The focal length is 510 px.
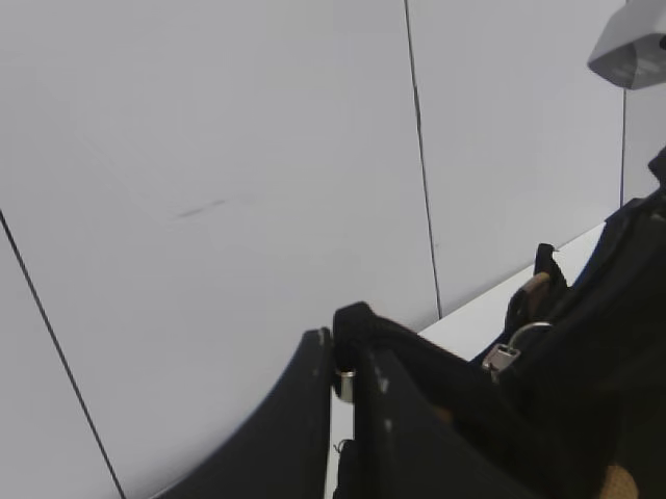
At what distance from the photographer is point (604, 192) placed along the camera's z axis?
0.81 metres

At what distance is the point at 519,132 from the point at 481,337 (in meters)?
0.27

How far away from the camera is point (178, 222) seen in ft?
1.43

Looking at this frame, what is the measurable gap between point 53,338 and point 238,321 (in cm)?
15.6

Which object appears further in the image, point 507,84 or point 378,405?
point 507,84

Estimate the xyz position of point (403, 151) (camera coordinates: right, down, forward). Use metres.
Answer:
(0.077, -0.089, 0.559)

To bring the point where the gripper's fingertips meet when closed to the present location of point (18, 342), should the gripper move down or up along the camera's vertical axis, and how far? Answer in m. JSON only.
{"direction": "down", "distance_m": 0.051}

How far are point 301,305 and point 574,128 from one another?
479 mm

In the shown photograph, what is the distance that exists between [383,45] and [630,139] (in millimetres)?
509

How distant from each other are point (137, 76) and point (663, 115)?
2.553 ft

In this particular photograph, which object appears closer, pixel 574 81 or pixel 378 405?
pixel 378 405

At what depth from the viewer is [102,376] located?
0.43 metres

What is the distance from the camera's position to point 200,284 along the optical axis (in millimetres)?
461

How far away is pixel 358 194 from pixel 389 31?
0.17 meters

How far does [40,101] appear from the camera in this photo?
36.1cm

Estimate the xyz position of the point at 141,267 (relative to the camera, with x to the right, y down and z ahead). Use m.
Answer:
(-0.160, 0.029, 0.428)

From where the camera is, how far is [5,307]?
378 mm

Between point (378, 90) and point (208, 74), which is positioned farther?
point (378, 90)

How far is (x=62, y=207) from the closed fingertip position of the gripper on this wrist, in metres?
0.34

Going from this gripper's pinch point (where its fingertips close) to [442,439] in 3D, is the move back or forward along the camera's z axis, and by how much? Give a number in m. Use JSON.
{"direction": "back", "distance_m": 0.045}

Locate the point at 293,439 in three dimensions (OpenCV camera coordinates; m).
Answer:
(-0.006, 0.030, 0.075)

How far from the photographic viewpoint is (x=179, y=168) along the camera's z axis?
1.398ft

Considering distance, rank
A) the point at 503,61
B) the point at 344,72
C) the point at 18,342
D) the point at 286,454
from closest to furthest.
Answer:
the point at 286,454, the point at 18,342, the point at 344,72, the point at 503,61

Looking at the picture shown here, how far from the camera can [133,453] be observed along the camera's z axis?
0.46 meters

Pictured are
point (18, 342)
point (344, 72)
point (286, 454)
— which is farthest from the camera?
point (344, 72)

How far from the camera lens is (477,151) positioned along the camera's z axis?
2.059 feet

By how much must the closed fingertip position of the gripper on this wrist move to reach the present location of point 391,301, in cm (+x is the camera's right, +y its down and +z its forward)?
(6.7, 5.1, 48.6)
